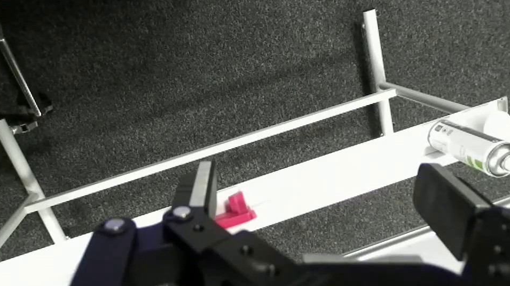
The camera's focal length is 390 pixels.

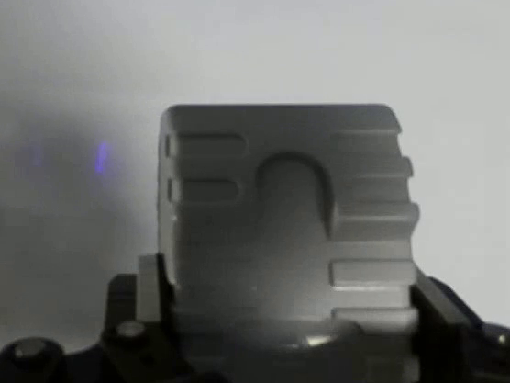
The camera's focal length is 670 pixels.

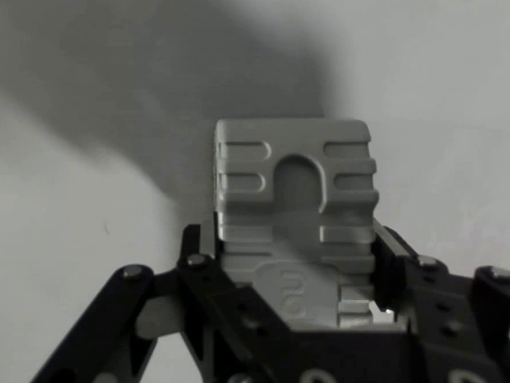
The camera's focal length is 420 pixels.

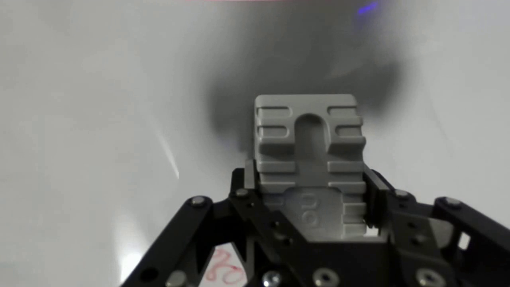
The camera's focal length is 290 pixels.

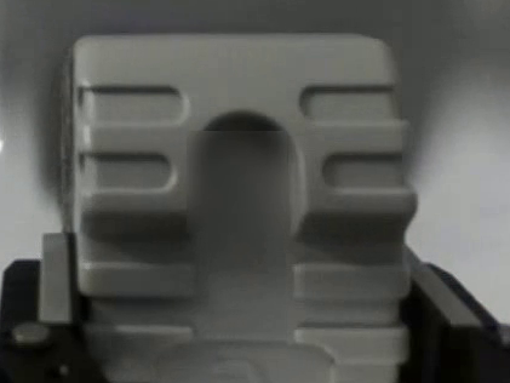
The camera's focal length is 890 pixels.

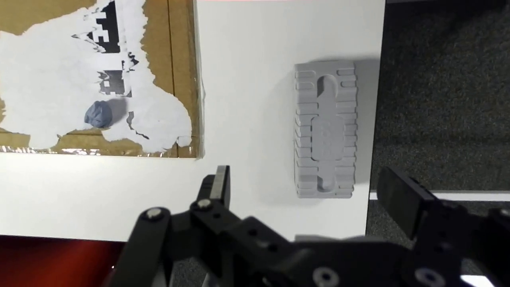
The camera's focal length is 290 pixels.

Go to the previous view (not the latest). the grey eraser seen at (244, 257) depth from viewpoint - 0.15 meters.
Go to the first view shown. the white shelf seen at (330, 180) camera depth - 0.82 meters.
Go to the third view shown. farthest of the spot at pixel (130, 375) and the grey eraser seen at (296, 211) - The grey eraser seen at (296, 211).
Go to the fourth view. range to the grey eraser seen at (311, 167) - 0.15 meters.
